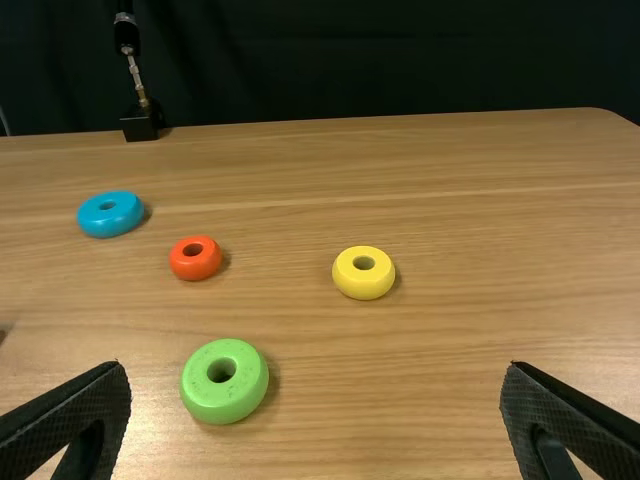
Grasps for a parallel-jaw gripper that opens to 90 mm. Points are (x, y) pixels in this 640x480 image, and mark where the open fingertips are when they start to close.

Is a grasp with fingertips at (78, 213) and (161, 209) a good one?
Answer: Yes

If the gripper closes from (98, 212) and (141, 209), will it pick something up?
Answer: No

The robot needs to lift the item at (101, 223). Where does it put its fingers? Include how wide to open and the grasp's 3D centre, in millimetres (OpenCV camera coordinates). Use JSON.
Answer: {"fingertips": [[70, 234], [154, 206]], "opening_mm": 82, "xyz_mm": [-203, -23, 393]}

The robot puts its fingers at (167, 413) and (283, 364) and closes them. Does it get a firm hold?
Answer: Yes

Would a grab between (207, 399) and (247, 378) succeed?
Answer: No

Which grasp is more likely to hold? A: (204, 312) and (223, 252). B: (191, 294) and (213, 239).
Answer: B

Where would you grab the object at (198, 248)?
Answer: [[159, 275], [234, 253]]

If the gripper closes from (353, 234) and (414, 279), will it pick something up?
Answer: No

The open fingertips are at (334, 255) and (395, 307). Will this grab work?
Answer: Yes

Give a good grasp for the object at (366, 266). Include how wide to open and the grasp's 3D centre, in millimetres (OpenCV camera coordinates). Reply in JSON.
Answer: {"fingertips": [[319, 276], [406, 282]], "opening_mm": 69, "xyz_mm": [39, 30, 311]}

